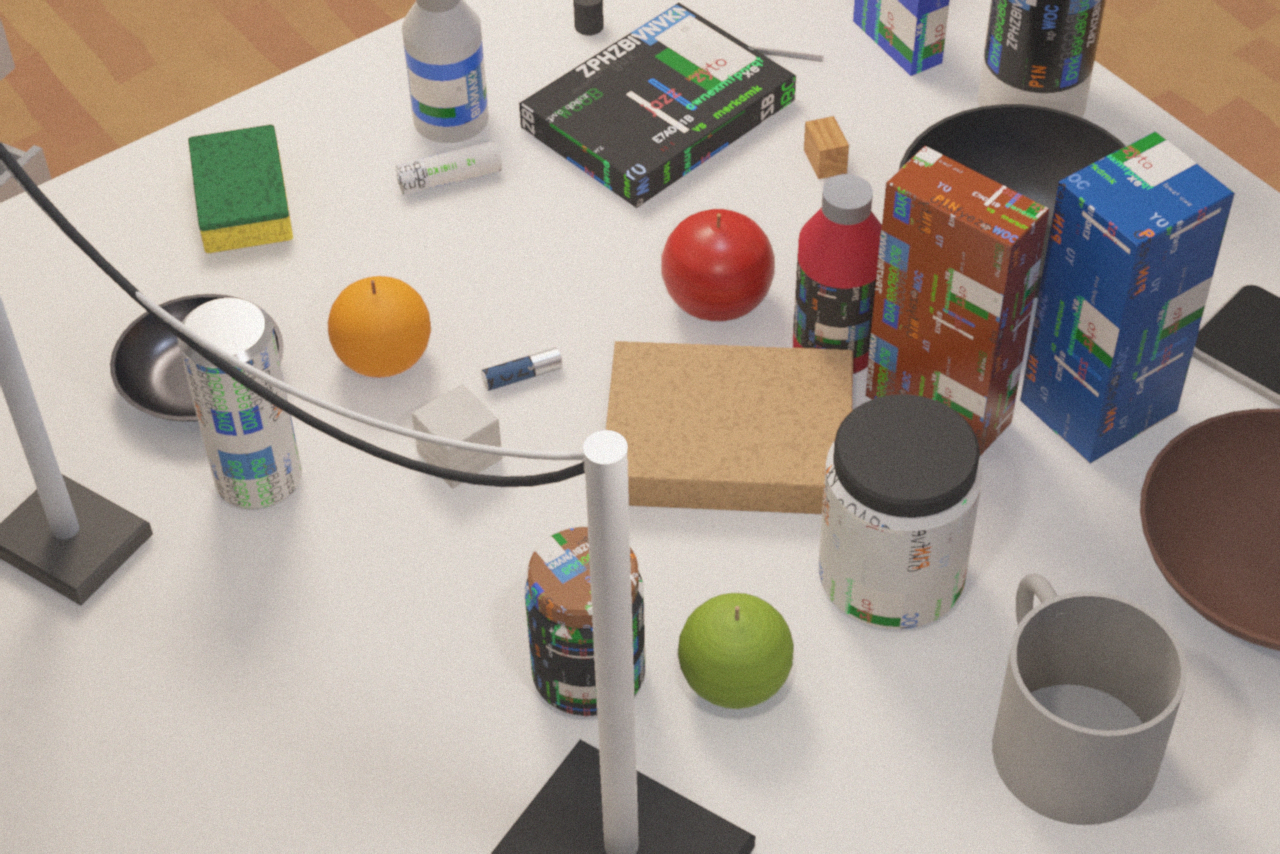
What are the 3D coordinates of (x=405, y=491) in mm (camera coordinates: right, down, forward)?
(-142, 39, 1301)

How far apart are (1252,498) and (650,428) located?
1.182ft

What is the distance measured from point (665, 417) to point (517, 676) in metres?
0.190

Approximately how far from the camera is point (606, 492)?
2.920 feet

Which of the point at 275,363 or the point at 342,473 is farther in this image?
the point at 342,473

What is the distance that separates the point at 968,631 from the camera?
1.228 meters

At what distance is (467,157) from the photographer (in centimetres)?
146.7

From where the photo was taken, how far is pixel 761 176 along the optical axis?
4.855 feet

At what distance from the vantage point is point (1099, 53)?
8.753 ft

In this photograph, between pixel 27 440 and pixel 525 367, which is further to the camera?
pixel 525 367

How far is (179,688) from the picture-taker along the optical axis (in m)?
1.210

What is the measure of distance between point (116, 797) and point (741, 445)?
16.15 inches

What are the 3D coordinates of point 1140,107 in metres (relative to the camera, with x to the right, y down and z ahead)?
(0.353, -0.225, 1.521)

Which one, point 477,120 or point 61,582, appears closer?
point 61,582

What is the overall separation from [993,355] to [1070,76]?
312 millimetres

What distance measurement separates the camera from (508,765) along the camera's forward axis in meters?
1.174

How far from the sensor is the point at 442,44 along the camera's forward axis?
1444 mm
